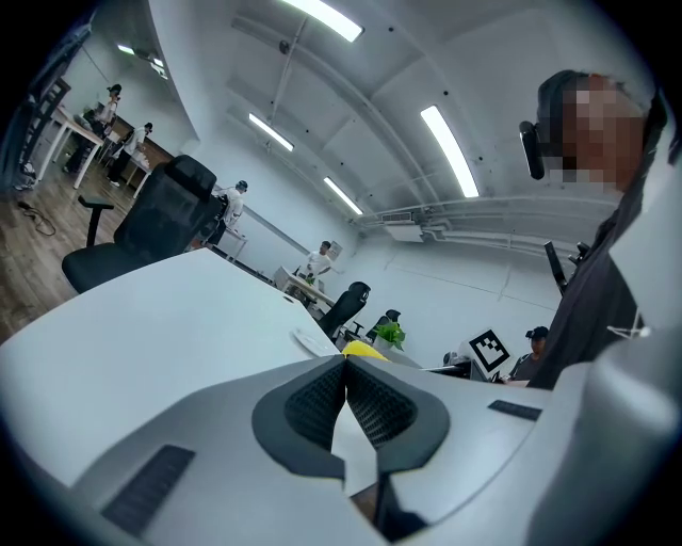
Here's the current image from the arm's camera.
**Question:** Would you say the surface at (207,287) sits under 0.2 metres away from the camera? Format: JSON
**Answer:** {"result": false}

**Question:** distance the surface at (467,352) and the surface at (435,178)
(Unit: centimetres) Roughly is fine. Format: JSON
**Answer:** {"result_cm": 338}

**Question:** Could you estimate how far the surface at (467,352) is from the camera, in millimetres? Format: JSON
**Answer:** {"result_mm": 184}

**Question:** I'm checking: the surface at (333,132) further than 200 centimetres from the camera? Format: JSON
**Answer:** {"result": true}

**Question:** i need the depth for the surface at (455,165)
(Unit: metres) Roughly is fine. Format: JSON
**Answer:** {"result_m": 1.45}

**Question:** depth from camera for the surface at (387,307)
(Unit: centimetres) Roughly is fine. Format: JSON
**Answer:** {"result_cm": 336}

